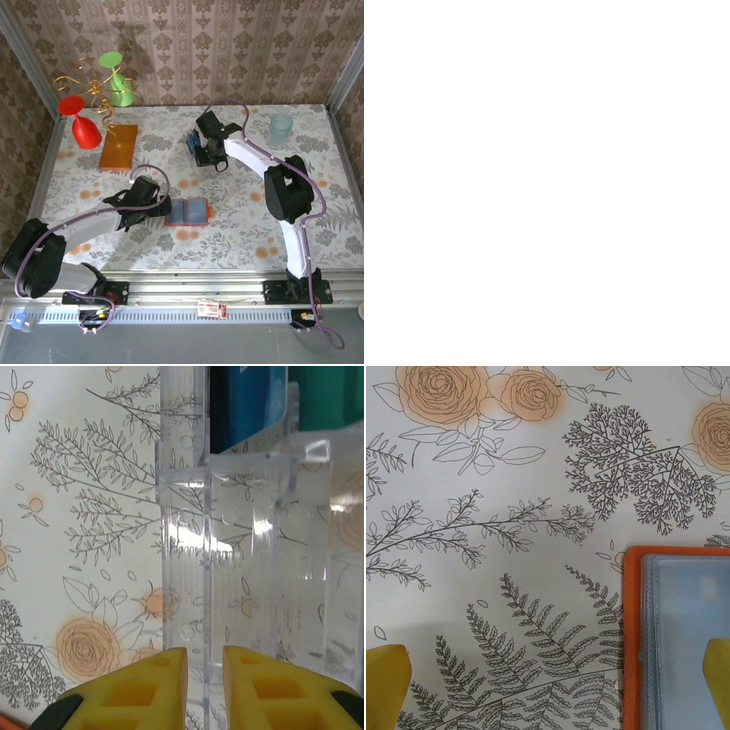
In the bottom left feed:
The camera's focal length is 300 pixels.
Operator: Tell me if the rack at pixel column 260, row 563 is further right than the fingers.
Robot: Yep
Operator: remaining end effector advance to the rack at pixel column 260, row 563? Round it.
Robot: 0.06 m.
